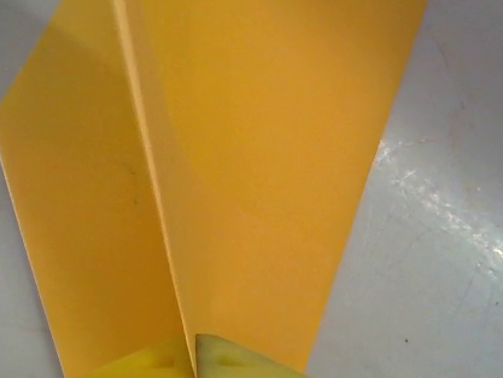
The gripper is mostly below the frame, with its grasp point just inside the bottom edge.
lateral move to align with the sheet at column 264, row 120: 1.8 centimeters right
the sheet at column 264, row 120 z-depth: 12.7 centimeters
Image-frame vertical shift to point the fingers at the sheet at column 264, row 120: Up
